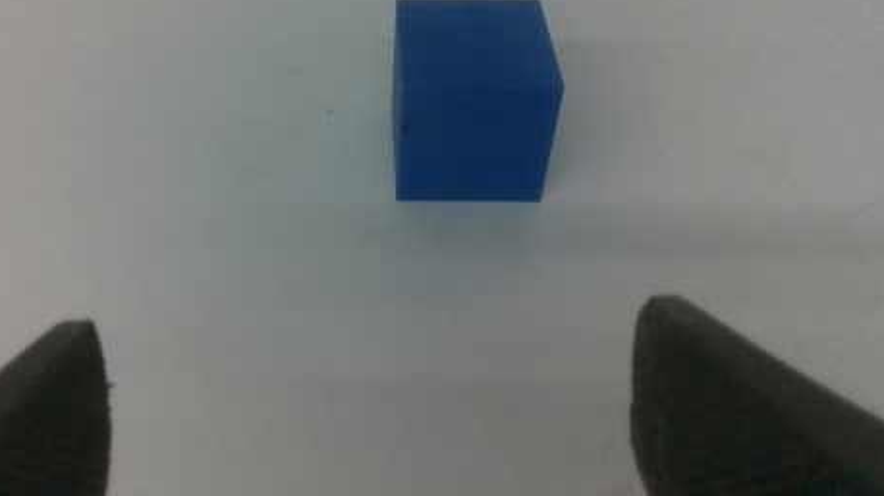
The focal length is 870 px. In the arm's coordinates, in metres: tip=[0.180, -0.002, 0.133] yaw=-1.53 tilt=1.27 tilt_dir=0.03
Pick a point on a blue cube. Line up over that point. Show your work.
Blue cube: pixel (475, 72)
Spot straight below the gripper: below the picture
Offset right in the picture ≈ 0.035 m
Offset up in the picture ≈ 0.143 m
Picture right, in the arm's axes = (cos(yaw), sin(yaw)) = (cos(-1.53), sin(-1.53)) = (0.041, -0.999)
Picture up, in the arm's axes = (-sin(yaw), cos(yaw)) = (0.999, 0.041)
Move = offset right × picture right + offset up × picture up = 0.035 × (0.041, -0.999) + 0.143 × (0.999, 0.041) = (0.144, -0.029) m
Goal = tip + move = (0.180, -0.002) + (0.144, -0.029) = (0.324, -0.031) m
Length of the move = √(0.144² + (-0.029)²) = 0.147 m
Lined up before the move (within 0.02 m)? 0.147 ≥ 0.02, so no
